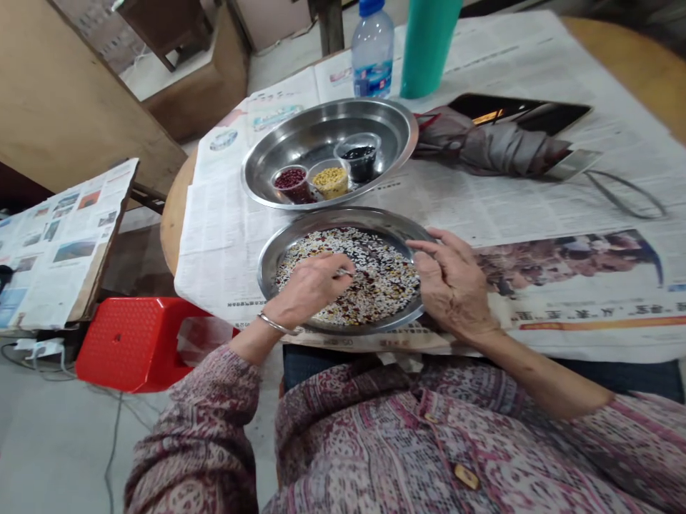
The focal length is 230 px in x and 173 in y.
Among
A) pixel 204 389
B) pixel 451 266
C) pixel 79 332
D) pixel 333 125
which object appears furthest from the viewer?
pixel 79 332

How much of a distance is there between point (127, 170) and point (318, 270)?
1.091 metres

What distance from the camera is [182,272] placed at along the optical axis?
41.3 cm

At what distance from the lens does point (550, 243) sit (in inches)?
14.77

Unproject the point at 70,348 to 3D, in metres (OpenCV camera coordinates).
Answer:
(-1.008, 0.474, 0.563)

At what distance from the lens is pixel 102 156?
93.1 cm

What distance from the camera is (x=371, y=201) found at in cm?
42.1

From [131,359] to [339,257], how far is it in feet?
1.990

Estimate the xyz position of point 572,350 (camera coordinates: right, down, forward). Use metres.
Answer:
(0.239, 0.141, 0.358)

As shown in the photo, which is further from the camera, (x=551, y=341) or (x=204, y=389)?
(x=551, y=341)

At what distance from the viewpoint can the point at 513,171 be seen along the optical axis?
394 millimetres

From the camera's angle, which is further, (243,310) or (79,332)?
(79,332)

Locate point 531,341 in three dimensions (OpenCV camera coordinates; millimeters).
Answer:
(204, 133, 356)

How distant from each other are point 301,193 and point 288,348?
363 mm

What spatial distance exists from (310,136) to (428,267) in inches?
13.80

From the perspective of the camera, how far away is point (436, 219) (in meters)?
0.398

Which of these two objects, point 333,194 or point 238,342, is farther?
point 333,194

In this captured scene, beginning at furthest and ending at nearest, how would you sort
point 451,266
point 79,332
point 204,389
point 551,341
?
point 79,332 → point 551,341 → point 451,266 → point 204,389

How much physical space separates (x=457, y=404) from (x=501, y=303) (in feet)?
0.519

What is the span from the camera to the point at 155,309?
1.552 feet

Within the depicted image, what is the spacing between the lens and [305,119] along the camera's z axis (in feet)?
1.260

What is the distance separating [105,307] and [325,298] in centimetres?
72.8

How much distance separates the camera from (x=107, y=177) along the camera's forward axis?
0.752 metres
